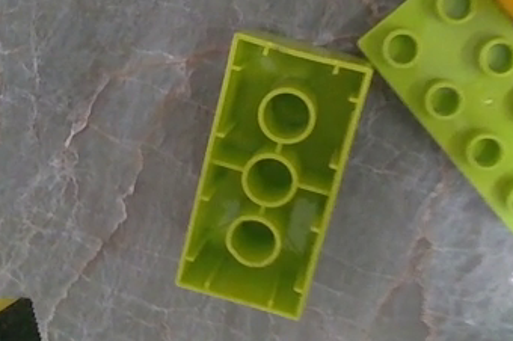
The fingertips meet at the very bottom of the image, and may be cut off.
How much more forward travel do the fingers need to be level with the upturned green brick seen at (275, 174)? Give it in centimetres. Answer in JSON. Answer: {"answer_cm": 5.5}
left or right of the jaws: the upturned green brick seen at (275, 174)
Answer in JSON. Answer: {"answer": "left"}
